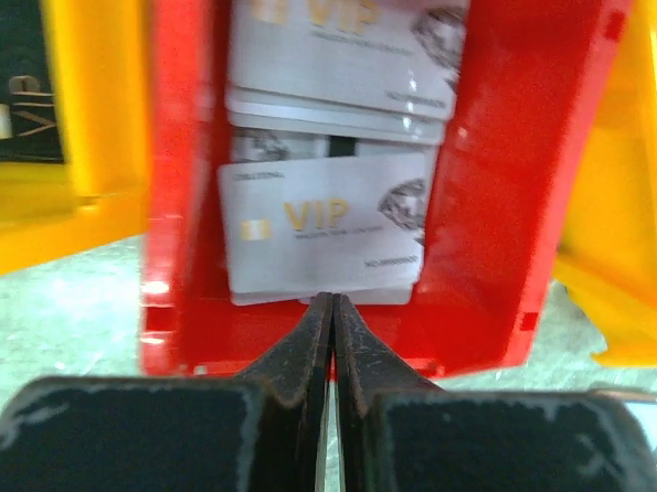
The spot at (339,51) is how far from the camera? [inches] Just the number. 6.2
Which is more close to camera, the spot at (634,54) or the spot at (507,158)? spot at (634,54)
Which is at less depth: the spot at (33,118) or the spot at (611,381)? spot at (33,118)
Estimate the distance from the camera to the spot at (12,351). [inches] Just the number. 7.1
